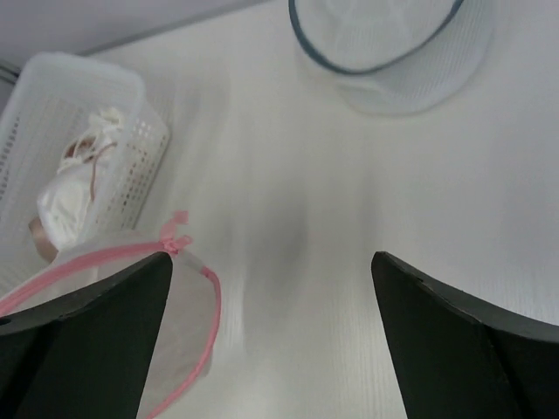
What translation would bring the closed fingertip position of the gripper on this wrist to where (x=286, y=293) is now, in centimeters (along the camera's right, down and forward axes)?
(1.1, 7.4, 24.7)

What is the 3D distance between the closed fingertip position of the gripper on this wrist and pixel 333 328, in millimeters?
251

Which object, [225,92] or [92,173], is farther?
[225,92]

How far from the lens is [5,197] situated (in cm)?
53.2

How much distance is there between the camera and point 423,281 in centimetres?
10.8

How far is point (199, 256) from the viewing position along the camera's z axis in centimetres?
45.3

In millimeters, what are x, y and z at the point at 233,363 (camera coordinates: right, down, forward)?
(-54, 180, 405)

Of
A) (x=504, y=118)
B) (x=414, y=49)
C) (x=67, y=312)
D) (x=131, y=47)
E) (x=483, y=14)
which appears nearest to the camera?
(x=67, y=312)

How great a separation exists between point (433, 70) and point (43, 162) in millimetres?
586

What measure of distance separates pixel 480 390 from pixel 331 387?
322mm

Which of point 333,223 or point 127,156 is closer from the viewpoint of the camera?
point 333,223

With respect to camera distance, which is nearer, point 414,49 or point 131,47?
point 414,49

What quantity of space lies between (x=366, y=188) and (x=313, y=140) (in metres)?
0.090

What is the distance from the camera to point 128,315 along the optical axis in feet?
0.350

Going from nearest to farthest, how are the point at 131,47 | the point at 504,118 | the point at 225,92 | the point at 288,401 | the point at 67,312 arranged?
the point at 67,312, the point at 504,118, the point at 288,401, the point at 225,92, the point at 131,47

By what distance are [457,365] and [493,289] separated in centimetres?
28.8

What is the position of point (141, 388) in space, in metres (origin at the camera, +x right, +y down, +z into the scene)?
(-0.048, 0.061, 0.117)

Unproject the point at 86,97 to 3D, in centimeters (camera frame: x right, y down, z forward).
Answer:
(-31.3, -18.7, 55.0)

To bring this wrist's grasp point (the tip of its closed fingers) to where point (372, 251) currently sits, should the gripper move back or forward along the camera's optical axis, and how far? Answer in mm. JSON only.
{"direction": "forward", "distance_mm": 218}

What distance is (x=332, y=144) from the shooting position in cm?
41.0

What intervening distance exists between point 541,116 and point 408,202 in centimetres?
14.9

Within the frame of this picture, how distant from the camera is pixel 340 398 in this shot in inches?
13.86

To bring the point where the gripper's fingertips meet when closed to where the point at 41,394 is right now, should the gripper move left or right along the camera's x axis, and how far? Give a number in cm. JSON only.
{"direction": "left", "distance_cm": 4.5}

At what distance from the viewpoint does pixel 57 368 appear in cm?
7.3

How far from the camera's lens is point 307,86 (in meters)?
0.439

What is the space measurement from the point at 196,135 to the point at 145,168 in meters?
0.085

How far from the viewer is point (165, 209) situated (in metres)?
0.490
